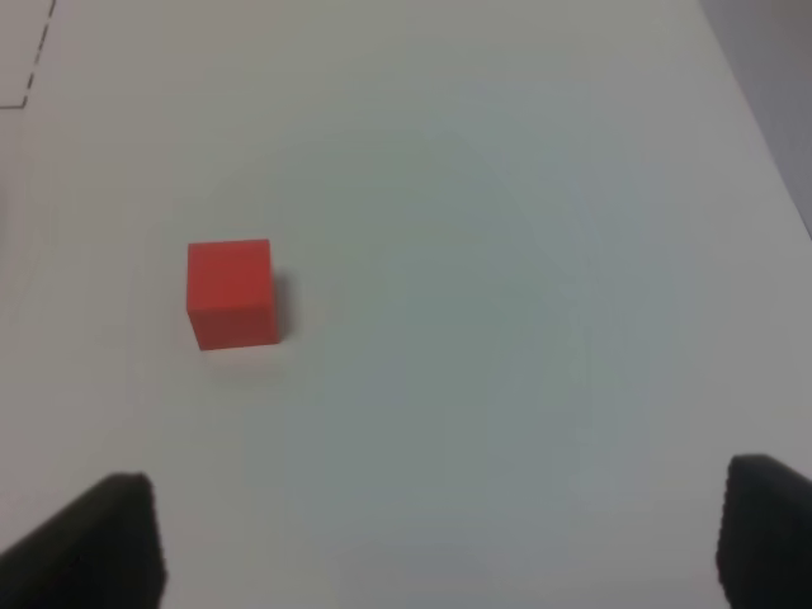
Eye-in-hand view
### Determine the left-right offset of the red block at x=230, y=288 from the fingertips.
It's 8.1 centimeters left.

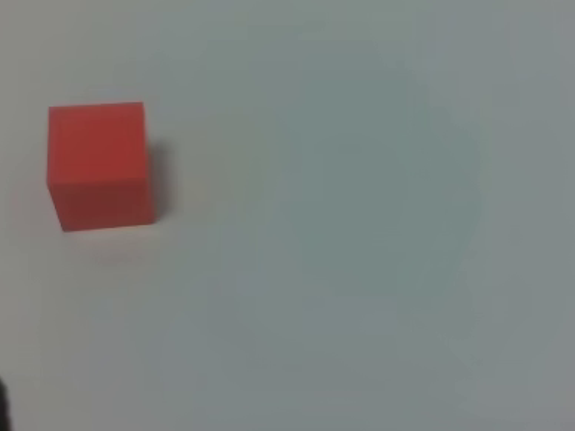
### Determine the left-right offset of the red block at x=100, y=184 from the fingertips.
It's 8.0 centimeters left.

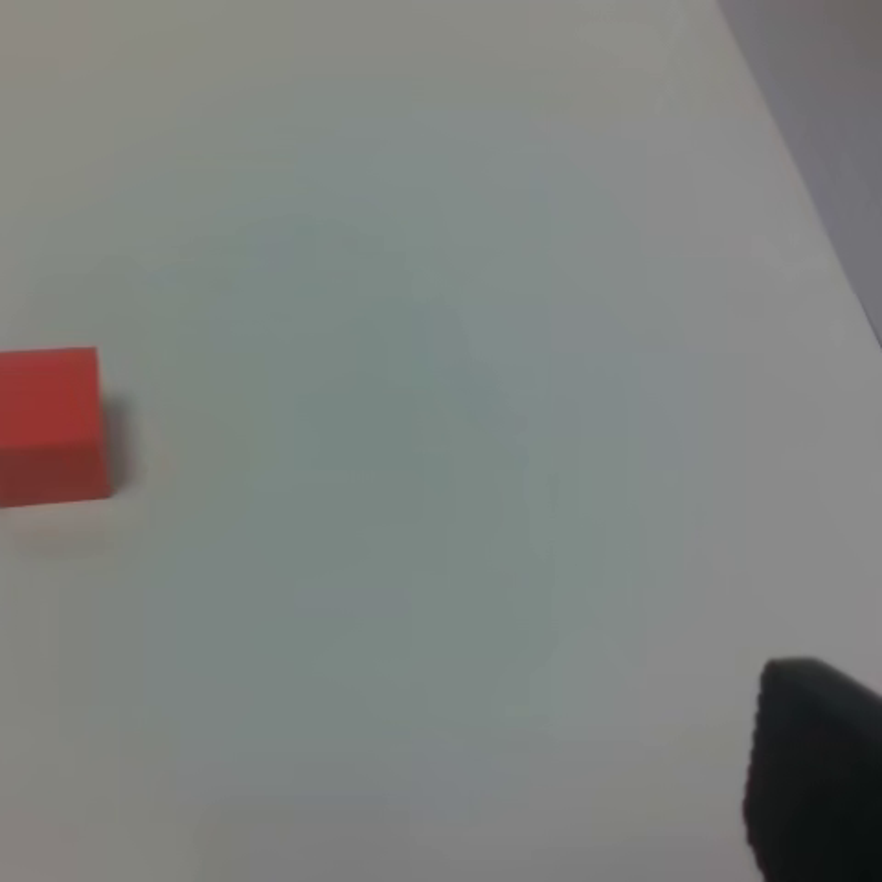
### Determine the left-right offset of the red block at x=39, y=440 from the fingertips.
It's 8.1 centimeters left.

